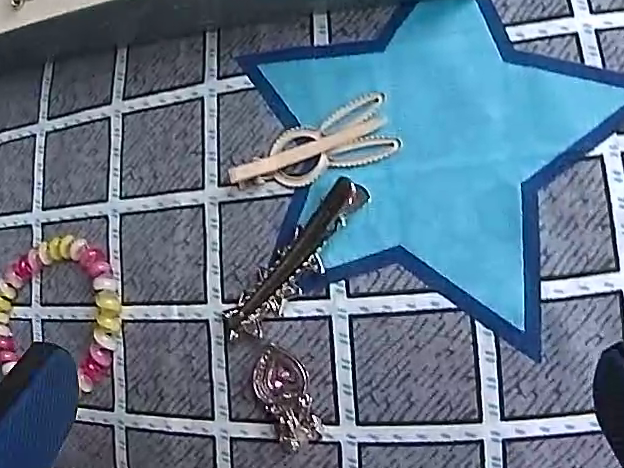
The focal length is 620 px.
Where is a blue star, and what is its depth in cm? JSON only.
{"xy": [486, 120], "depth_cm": 18.1}
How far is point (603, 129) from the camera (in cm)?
16.8
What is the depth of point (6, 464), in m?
0.078
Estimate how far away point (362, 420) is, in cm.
17.4
